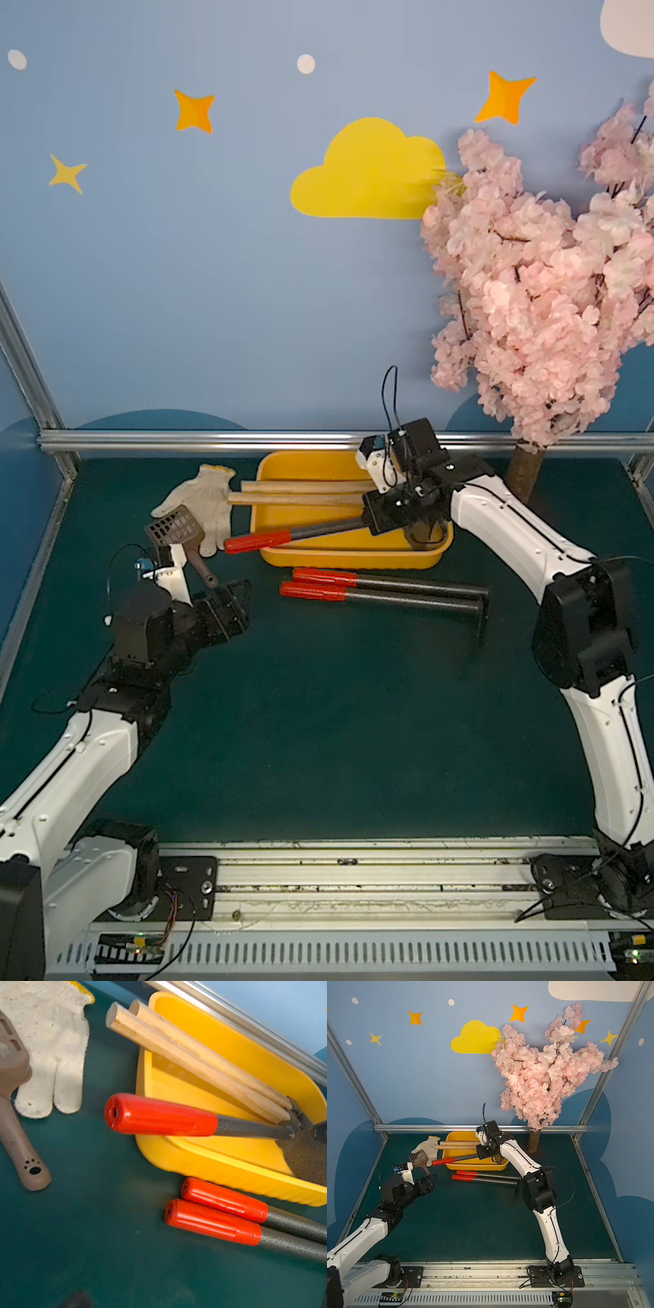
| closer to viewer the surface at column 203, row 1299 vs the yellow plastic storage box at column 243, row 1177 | the surface at column 203, row 1299 |
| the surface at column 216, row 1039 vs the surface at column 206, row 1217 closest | the surface at column 206, row 1217 |
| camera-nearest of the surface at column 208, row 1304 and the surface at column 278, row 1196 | the surface at column 208, row 1304 |
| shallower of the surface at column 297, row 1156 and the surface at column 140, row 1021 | the surface at column 140, row 1021 |
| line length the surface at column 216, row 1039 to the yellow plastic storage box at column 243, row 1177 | 9in |
